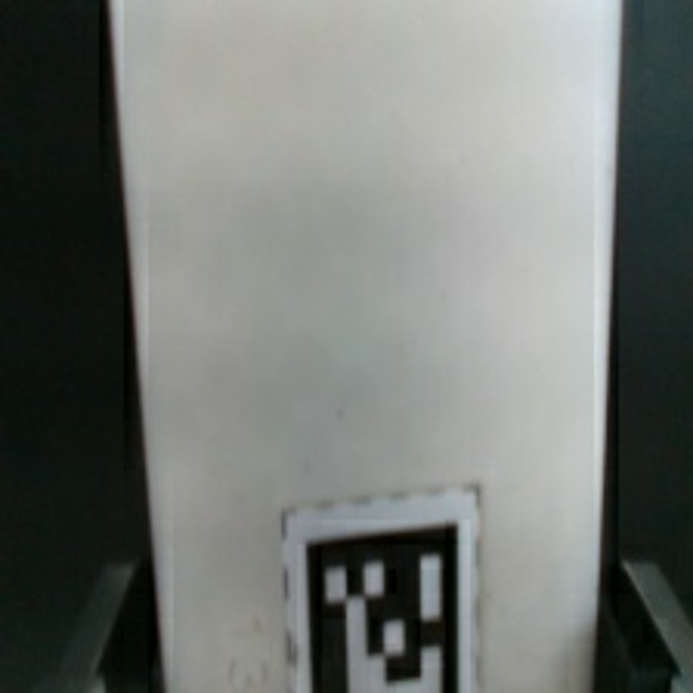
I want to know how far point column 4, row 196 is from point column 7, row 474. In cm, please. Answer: Approximately 6.7 cm.
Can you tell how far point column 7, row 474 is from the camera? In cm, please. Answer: Looks like 21.2 cm.
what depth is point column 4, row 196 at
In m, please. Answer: The camera is 0.199 m from point column 4, row 196.
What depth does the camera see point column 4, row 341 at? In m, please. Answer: Approximately 0.206 m.
